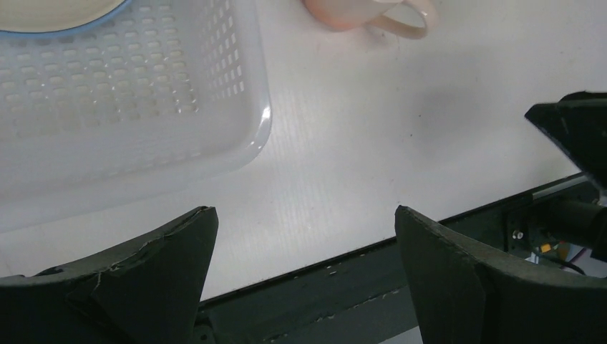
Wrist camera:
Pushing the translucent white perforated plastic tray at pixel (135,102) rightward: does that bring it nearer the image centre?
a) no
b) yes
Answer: b
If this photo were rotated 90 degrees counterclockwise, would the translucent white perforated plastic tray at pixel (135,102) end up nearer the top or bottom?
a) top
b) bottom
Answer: b
